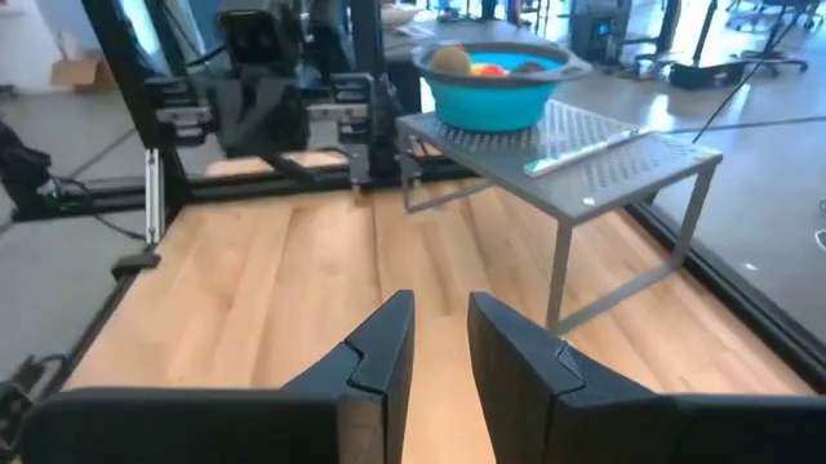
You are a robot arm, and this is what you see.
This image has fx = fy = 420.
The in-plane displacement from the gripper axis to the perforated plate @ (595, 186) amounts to 17 cm right and 4 cm down.
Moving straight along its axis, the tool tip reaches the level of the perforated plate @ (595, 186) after 30 cm.
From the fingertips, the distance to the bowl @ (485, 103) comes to 41 cm.
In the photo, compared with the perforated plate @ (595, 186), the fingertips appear lower.
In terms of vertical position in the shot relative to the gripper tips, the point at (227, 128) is further up.
